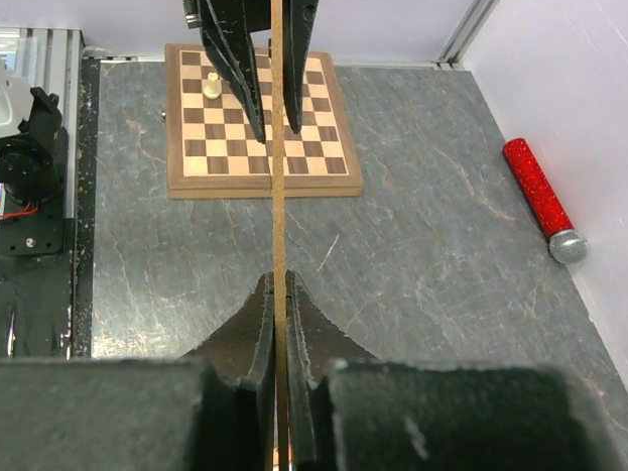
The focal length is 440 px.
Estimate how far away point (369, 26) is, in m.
0.82
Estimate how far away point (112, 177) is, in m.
0.61
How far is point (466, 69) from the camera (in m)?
0.89
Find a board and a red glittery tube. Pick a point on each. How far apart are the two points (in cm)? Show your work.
Board: pixel (217, 158), depth ~ 62.6 cm
Red glittery tube: pixel (568, 244), depth ~ 65.3 cm
Offset in the image plane ~ 54.0 cm
Depth offset = 65.3 - 62.6 = 2.7 cm
Straight-line distance = sqrt(offset in the image plane**2 + depth offset**2) = sqrt(54.0**2 + 2.7**2) = 54.1 cm
